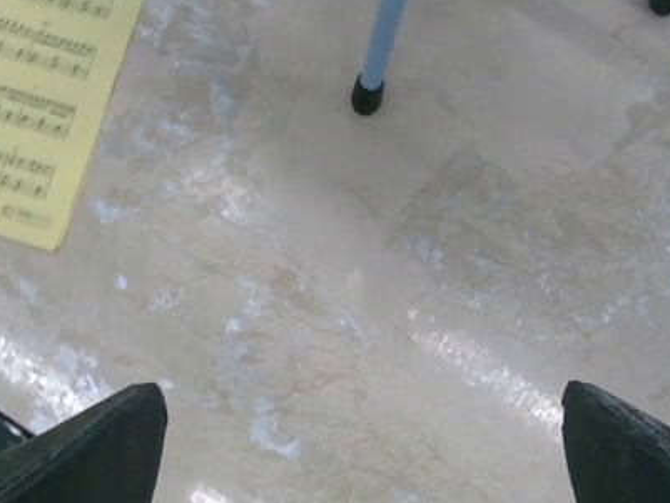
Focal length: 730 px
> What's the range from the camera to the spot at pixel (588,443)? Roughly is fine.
Approx. 5 inches.
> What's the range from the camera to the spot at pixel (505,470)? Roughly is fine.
Approx. 17 inches.
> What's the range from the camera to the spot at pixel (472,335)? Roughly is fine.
Approx. 17 inches.
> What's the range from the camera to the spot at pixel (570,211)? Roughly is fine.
Approx. 18 inches.
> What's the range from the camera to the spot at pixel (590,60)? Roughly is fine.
Approx. 18 inches.
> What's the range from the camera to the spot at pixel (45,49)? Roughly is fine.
Approx. 19 inches.
